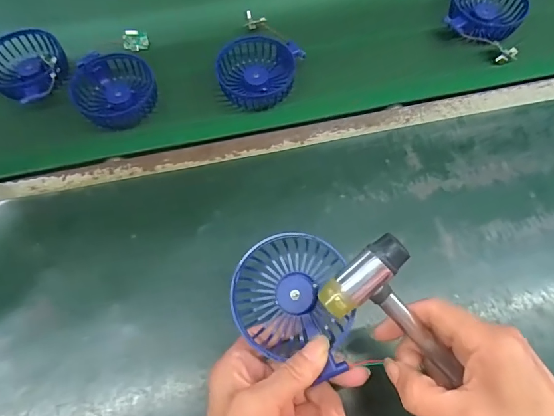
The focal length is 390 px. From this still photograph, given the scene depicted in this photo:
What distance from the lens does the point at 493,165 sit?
0.404 meters

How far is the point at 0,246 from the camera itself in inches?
14.54

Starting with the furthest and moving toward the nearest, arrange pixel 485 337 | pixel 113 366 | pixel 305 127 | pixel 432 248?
1. pixel 305 127
2. pixel 432 248
3. pixel 113 366
4. pixel 485 337

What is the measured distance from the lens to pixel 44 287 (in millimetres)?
358

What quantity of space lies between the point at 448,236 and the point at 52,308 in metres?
0.374

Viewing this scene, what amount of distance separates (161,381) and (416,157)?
32.6 centimetres

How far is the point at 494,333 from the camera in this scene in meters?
0.212

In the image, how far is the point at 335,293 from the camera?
0.241 metres

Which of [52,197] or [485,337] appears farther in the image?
[52,197]

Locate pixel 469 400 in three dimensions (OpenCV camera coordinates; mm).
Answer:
(105, 105, 212)

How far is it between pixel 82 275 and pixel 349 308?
0.840ft

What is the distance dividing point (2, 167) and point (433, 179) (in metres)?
0.737

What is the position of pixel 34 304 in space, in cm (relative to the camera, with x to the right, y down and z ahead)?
(-21.9, 8.7, 35.1)

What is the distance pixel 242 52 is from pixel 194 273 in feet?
0.867

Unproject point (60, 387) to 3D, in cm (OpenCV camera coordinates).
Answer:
(-18.1, 15.0, 32.4)

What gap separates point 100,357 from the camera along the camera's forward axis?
33.5 centimetres

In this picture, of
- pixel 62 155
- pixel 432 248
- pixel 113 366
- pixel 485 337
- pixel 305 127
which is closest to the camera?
pixel 485 337

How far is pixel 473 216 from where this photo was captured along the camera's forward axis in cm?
38.1

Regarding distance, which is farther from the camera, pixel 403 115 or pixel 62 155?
pixel 62 155

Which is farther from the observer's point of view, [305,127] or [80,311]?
[305,127]

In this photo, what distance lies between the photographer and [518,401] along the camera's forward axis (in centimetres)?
20.0

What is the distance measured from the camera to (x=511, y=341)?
20.8 centimetres

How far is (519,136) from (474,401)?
31.6 centimetres
